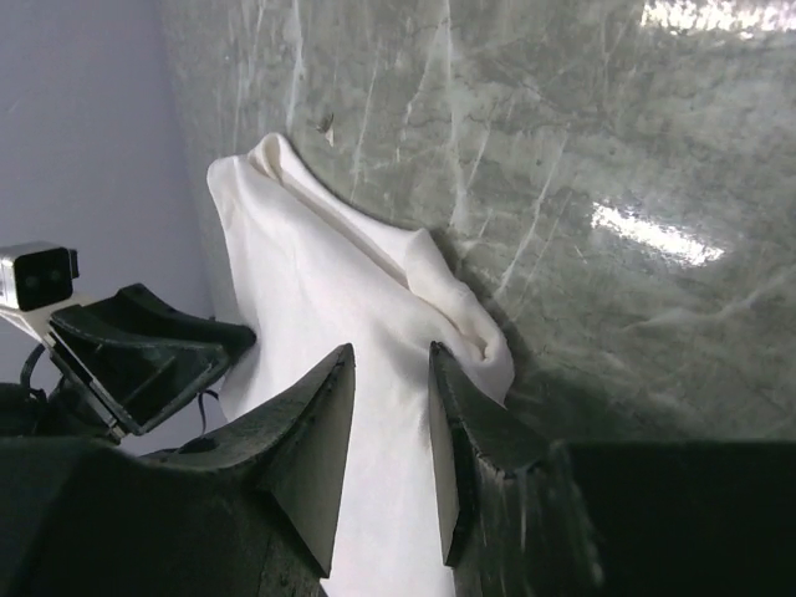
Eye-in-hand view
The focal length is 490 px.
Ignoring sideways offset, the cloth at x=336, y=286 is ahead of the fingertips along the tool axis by 4 centimeters.
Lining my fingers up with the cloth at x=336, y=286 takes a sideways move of 2 centimeters left.
